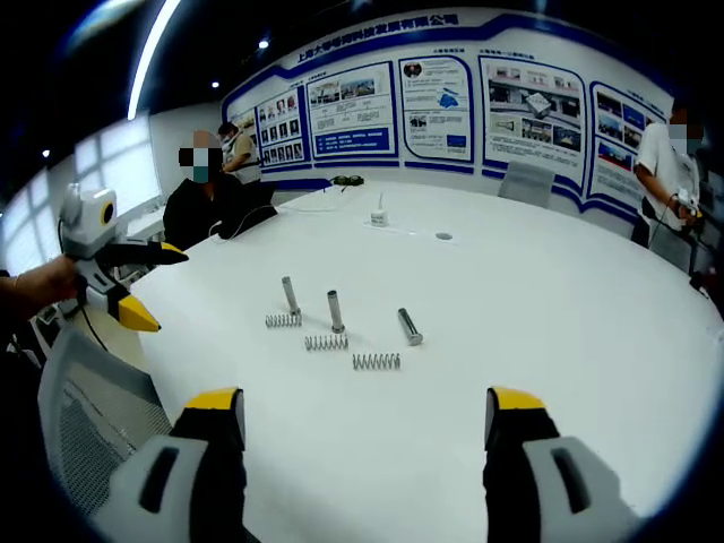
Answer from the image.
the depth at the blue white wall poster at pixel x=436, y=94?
1.602 m

